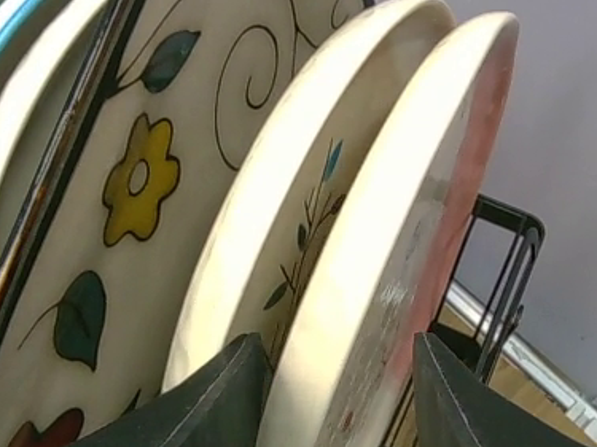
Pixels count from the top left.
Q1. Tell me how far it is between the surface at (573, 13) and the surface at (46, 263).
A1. 0.35 m

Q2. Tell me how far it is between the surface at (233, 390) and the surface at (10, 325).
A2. 0.04 m

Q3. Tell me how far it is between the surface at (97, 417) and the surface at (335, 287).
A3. 0.08 m

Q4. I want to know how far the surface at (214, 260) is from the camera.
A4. 0.14 m

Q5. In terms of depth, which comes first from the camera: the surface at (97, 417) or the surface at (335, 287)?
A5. The surface at (335, 287)

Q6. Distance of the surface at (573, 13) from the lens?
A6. 0.37 m

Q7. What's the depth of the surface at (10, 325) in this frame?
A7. 0.12 m

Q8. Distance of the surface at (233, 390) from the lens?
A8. 0.12 m

